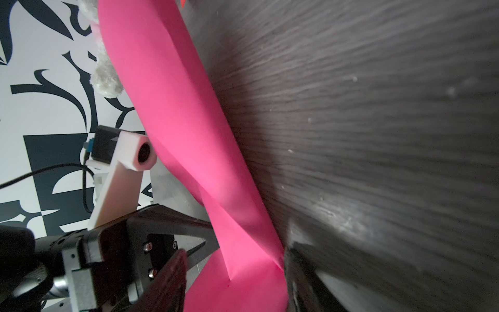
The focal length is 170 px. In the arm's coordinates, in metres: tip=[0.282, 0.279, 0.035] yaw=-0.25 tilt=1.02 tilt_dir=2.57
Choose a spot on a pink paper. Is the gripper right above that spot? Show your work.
Pink paper: pixel (186, 129)
Spot straight below the gripper: (263, 246)
Error right in the image ≈ -0.031 m
Error up in the image ≈ 0.063 m
Image right, in the arm's axes = (cos(yaw), sin(yaw)) = (cos(-0.25), sin(-0.25)) = (0.969, -0.247)
Image up, in the arm's axes = (-sin(yaw), cos(yaw)) = (0.247, 0.969)
Move = error right × image right + error up × image up = -0.031 × (0.969, -0.247) + 0.063 × (0.247, 0.969) = (-0.014, 0.069) m
New position = tip + move = (0.282, 0.279) + (-0.014, 0.069) = (0.268, 0.348) m
Distance to move = √((-0.014)² + 0.069²) = 0.070 m
Lined up (within 0.02 m)? 0.070 ≥ 0.02, so no
